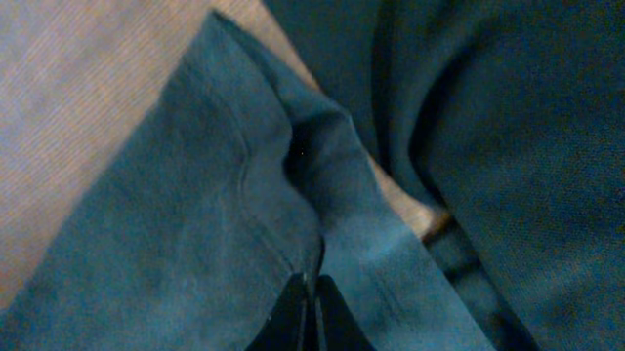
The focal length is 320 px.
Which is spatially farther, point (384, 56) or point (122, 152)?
point (122, 152)

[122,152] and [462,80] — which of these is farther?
[122,152]

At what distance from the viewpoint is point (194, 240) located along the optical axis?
15.4 centimetres

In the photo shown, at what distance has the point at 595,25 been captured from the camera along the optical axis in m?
0.095

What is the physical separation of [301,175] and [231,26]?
0.069 metres

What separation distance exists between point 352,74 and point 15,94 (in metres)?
0.184

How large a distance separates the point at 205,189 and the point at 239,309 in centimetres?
5.9

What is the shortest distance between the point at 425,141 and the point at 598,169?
0.050 metres

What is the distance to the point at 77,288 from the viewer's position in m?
0.179

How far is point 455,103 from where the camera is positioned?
0.352 feet

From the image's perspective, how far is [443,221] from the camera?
123 mm

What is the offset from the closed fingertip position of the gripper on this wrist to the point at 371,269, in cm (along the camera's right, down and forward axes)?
(2.5, 0.4, 3.4)

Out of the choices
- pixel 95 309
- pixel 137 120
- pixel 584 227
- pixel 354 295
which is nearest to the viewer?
pixel 584 227

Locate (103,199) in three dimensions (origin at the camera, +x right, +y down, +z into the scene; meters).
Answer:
(-0.108, 0.013, 0.165)

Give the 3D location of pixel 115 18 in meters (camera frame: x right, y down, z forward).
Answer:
(-0.092, -0.074, 0.148)

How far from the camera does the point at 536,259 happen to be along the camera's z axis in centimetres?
9.9

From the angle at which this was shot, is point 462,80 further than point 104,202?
No

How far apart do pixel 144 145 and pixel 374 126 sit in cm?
11.0

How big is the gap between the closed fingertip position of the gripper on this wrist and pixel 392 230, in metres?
0.046

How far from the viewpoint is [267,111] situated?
132mm

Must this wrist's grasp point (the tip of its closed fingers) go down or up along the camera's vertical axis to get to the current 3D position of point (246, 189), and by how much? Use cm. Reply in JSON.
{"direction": "up", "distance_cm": 2.8}

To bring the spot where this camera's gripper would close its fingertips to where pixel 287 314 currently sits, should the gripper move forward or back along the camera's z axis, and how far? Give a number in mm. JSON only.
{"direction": "back", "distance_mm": 28}

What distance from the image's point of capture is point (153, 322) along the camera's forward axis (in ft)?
0.547

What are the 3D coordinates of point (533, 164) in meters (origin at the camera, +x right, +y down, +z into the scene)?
(0.071, -0.003, 0.100)

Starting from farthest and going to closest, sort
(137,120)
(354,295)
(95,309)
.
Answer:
(95,309) → (137,120) → (354,295)

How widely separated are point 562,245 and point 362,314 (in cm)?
7.4

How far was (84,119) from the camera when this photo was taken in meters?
0.162
